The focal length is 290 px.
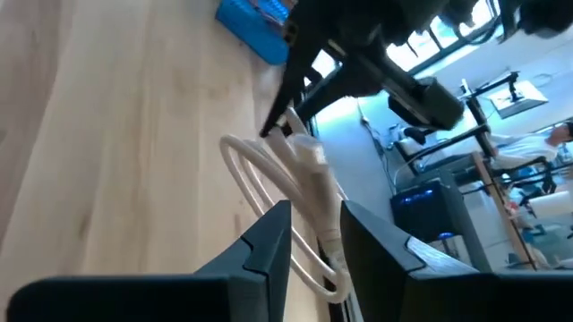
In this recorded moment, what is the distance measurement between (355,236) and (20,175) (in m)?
0.238

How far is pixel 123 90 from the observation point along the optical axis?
286 mm

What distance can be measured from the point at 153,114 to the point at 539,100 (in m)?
3.622

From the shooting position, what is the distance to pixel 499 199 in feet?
8.005

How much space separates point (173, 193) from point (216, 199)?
0.160 feet

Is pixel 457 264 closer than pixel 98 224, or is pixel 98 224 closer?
pixel 457 264

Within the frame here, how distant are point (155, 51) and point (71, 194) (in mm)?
196

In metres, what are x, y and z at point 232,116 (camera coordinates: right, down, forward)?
(-0.081, -0.061, 0.390)

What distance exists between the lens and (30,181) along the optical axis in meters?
0.203

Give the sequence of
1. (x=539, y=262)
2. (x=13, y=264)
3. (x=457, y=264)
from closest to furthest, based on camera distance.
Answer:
(x=457, y=264) → (x=13, y=264) → (x=539, y=262)

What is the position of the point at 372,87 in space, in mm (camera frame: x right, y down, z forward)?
(54, -51, 196)

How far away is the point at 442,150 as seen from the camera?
3.271 metres

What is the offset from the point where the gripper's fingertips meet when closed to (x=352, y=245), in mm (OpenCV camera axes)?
(8, 8, -18)

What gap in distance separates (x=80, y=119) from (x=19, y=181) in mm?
68

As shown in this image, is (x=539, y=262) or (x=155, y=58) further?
(x=539, y=262)

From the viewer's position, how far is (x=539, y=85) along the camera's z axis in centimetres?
305.1

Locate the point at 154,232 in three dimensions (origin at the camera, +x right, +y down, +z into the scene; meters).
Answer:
(-0.121, 0.061, 0.252)

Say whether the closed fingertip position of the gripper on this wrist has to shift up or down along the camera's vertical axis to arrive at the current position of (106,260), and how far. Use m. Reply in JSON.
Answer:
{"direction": "down", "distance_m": 0.056}

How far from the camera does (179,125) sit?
32.0 cm

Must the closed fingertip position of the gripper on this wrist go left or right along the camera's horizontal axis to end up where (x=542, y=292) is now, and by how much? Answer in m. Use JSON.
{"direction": "right", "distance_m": 0.020}

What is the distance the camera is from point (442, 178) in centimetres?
282.4

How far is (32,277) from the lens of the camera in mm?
184

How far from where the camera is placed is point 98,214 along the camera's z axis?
0.740ft

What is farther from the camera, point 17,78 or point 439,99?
point 17,78

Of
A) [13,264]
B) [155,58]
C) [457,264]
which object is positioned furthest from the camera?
[155,58]

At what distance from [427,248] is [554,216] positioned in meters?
3.146

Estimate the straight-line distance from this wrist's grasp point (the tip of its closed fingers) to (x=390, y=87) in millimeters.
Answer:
124
